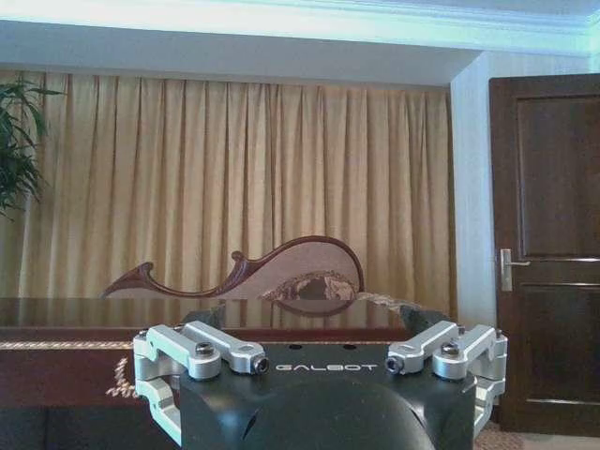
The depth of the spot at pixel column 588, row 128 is 2.07 m.
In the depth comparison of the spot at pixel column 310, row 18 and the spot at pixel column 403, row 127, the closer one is the spot at pixel column 310, row 18.
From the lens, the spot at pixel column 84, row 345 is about 0.71 m away.
